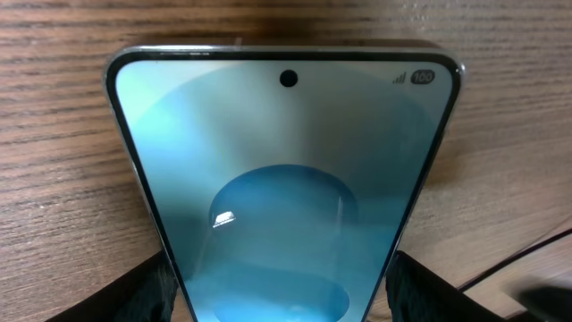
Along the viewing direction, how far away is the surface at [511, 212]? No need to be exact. 18 cm
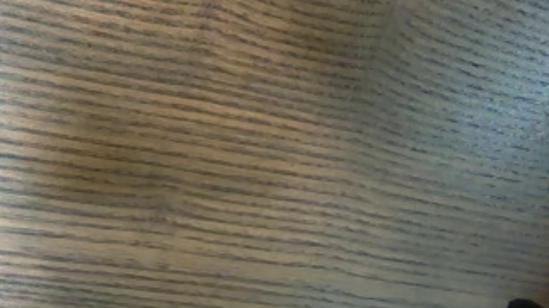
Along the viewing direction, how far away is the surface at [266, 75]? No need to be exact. 12 cm
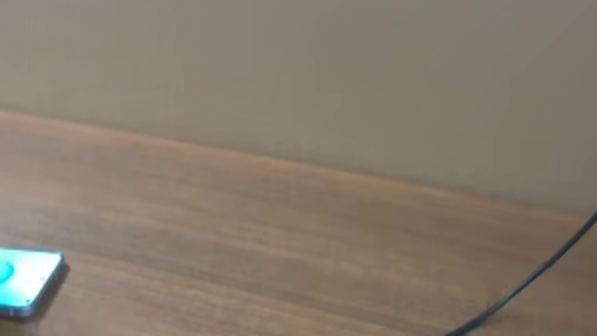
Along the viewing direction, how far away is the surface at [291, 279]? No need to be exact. 46 cm
